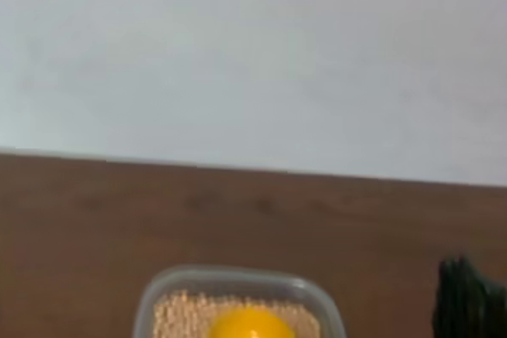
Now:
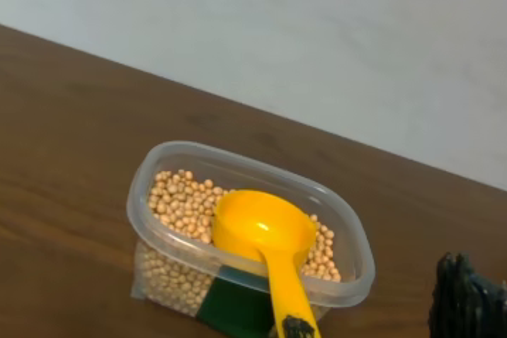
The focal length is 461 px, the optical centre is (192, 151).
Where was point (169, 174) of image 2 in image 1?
[167, 301]
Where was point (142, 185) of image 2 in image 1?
[141, 336]
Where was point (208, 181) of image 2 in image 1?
[202, 295]
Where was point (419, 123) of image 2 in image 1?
[408, 147]
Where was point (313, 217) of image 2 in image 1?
[300, 308]
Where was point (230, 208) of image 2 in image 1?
[220, 332]
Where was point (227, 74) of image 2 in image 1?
[215, 146]
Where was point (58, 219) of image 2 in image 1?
out of view
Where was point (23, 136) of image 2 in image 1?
[44, 276]
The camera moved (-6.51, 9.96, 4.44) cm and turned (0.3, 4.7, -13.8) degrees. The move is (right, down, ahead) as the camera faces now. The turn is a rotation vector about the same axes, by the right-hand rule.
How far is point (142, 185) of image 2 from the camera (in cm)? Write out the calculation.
Same point in image 1: (141, 336)
Lens distortion: small
With the camera's turn undone = (141, 336) rotated by (-0.3, -4.7, 13.8) degrees = (58, 319)
Parallax in y = 319 - 185 = 134 px
Pixels from centre = 319 - 151 = 168 px
Depth = (focal length * move down - pixels from centre * move ahead) / parallax = (461 * 9.96 - 168 * 4.44) / 134 = (4591.56 - 745.92) / 134 = 3845.64 / 134 = 28.7 cm
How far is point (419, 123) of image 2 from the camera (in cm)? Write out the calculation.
Same point in image 1: (408, 147)
Lens distortion: small
With the camera's turn undone = (408, 147) rotated by (-0.3, -4.7, 13.8) degrees = (359, 195)
Parallax in y = 195 - 123 = 72 px
Pixels from centre = 195 - 151 = 44 px
Depth = (focal length * move down - pixels from centre * move ahead) / parallax = (461 * 9.96 - 44 * 4.44) / 72 = (4591.56 - 195.36) / 72 = 4396.2 / 72 = 61.1 cm
